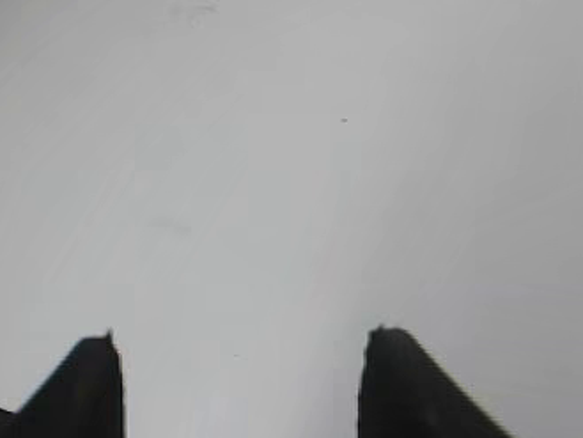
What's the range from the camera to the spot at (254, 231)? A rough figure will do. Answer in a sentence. The depth is 34 centimeters.
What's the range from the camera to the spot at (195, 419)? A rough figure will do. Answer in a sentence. The depth is 32 centimeters.
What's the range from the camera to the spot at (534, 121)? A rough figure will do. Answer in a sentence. The depth is 35 centimeters.
